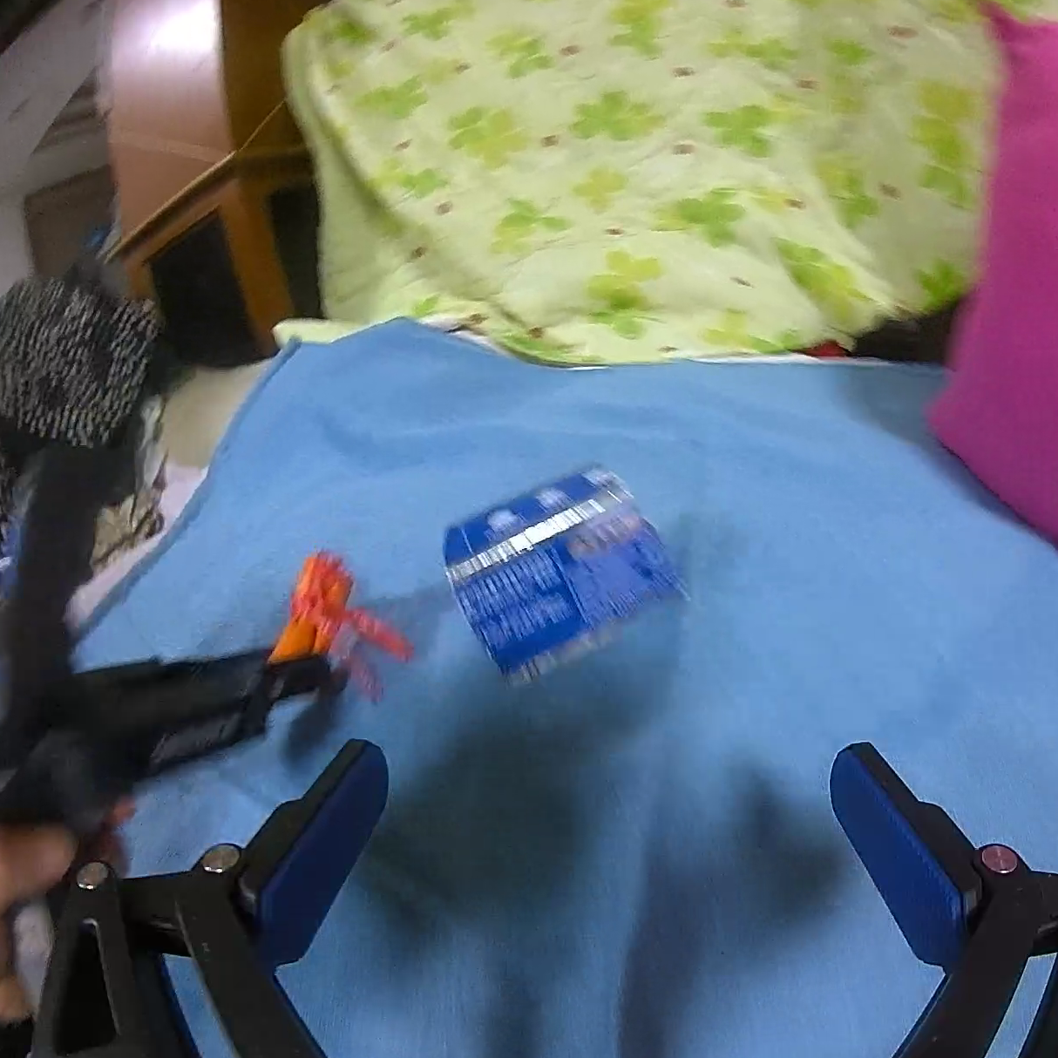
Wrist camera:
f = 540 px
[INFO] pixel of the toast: not in this picture
